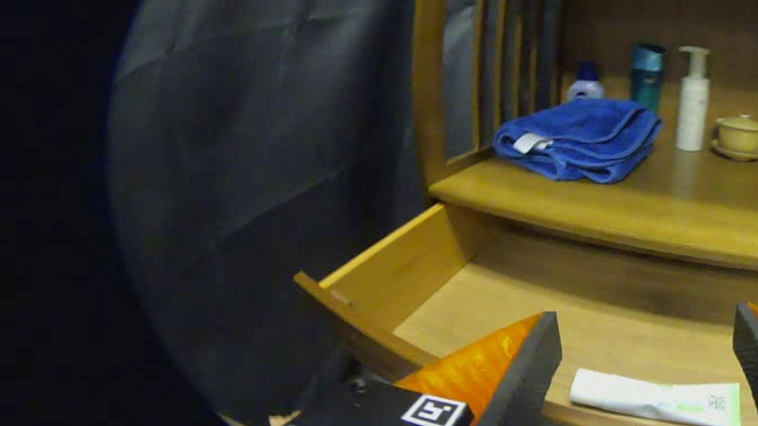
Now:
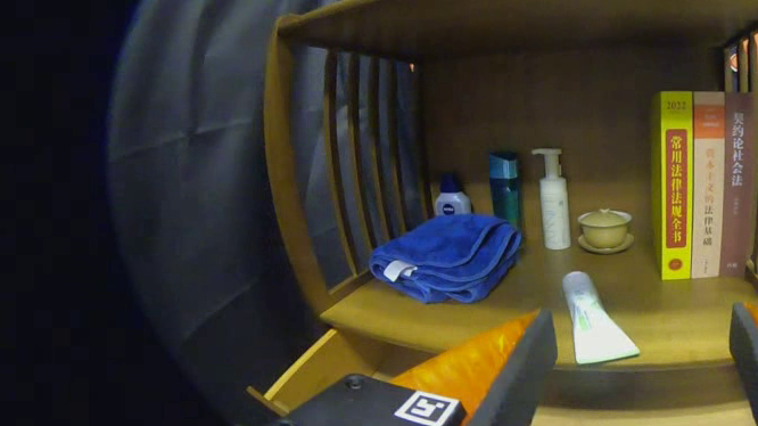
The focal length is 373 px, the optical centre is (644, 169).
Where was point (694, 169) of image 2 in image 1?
out of view
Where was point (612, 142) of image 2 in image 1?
out of view
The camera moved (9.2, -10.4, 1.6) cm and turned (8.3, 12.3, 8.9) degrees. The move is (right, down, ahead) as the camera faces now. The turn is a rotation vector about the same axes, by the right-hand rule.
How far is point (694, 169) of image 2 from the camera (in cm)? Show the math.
Match in image 1: out of view, so can't triangulate
Depth by eye ≈ 47.7 cm
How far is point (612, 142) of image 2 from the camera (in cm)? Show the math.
Match in image 1: out of view, so can't triangulate
Depth by eye ≈ 65.2 cm
